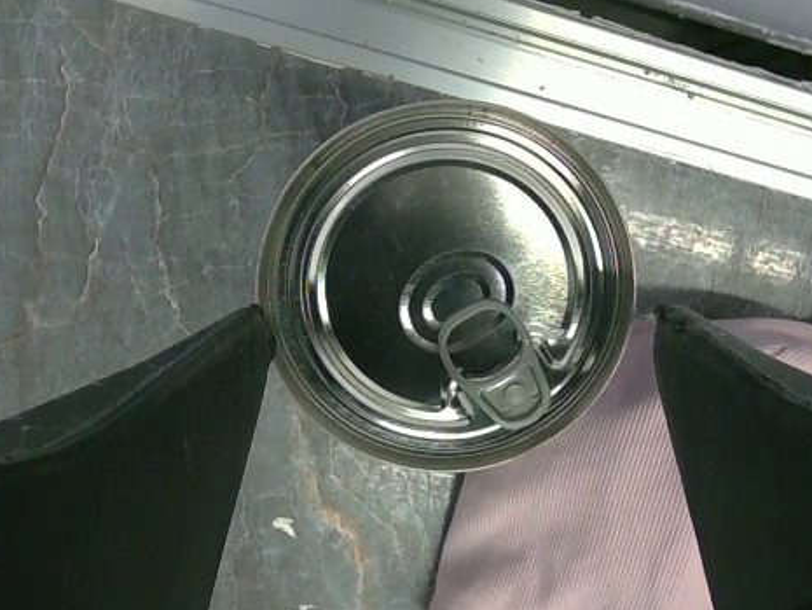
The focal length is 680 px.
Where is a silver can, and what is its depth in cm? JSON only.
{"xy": [444, 278], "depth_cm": 15.5}
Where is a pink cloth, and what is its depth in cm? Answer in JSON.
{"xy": [568, 567], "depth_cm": 24.2}
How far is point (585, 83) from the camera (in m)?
0.305
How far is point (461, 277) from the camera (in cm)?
15.5
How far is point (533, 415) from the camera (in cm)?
16.0
